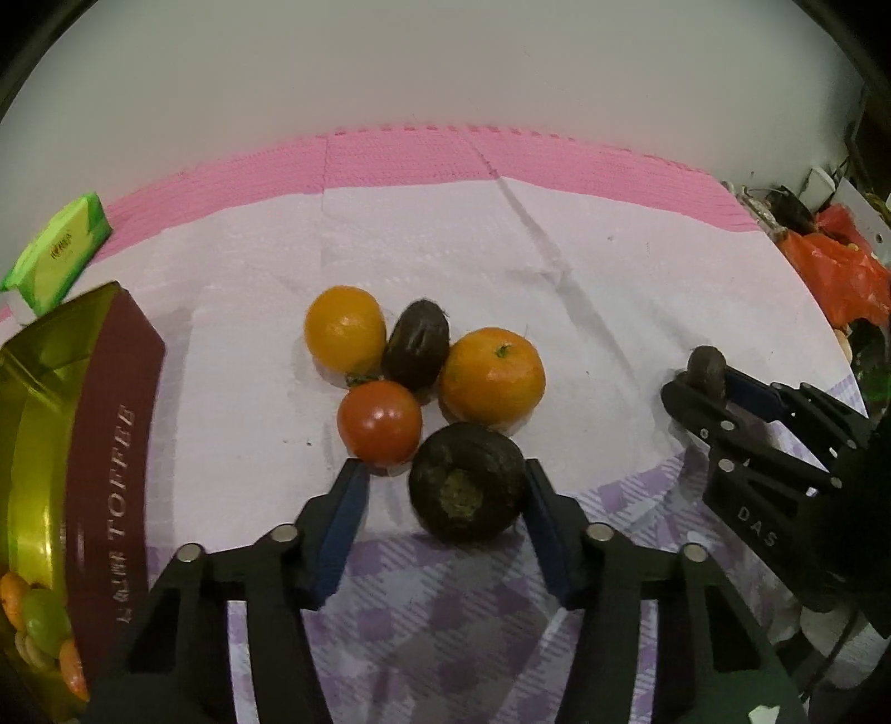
Sliding the camera sideways to get the cloth located at x=620, y=260 out of the shot quickest, which way should it move, left or right?

left

Measuring sideways from the cloth located at x=620, y=260, which edge of the frame, right or left, could a ruler reach in the shortest distance?

right

